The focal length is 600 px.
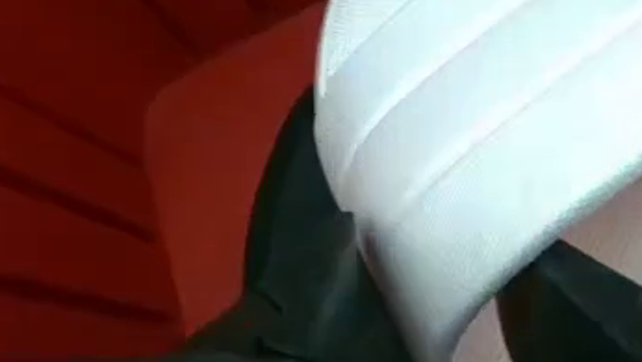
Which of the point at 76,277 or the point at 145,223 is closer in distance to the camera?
the point at 76,277

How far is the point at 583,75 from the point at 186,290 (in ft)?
0.528

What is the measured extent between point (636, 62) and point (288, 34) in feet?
0.557

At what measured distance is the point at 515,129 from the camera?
93 mm

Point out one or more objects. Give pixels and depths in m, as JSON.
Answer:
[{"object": "black slide", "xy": [310, 253], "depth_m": 0.087}]

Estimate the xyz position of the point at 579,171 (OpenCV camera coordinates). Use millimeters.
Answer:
(37, -1, 83)

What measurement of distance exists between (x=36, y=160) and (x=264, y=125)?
0.077 m

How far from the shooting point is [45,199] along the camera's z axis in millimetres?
184

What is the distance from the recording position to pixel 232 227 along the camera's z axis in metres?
0.215

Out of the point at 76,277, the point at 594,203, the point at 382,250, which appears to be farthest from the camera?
the point at 76,277

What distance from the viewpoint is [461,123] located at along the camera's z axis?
100 mm

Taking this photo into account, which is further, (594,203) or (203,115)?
(203,115)

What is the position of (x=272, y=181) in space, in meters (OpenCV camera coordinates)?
(-0.015, 0.000, 0.195)

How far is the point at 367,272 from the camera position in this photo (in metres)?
0.102

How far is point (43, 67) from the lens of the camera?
0.667 ft

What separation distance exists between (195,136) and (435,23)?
0.461 ft

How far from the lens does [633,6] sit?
0.300 ft

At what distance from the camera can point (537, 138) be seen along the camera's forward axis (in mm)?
89
